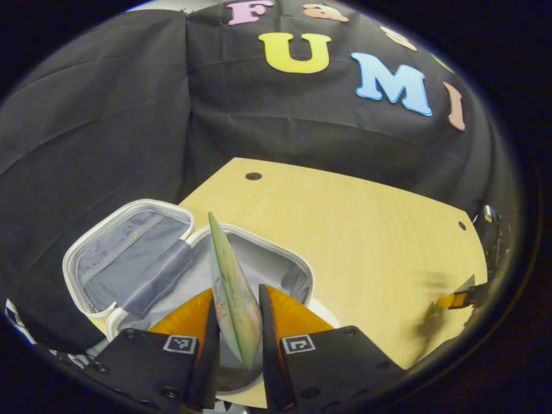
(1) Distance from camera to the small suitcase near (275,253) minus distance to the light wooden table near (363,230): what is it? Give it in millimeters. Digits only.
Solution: -168
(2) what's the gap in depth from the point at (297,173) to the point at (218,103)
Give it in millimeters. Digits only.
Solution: 170
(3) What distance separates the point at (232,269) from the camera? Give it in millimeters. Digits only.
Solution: 106
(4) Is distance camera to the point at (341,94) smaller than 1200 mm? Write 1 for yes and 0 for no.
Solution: 1
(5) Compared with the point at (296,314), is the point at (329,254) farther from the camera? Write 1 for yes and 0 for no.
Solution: 1
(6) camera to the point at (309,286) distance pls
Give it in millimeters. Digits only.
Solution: 249
